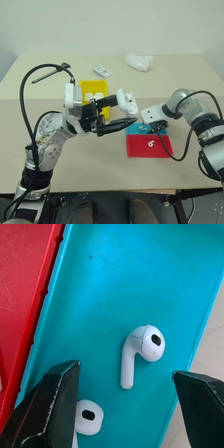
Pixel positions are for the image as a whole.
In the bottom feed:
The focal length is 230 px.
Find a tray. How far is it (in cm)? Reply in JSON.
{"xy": [102, 282], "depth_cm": 10.7}
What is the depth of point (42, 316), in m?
0.09
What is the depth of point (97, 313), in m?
0.11
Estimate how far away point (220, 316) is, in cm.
12.5
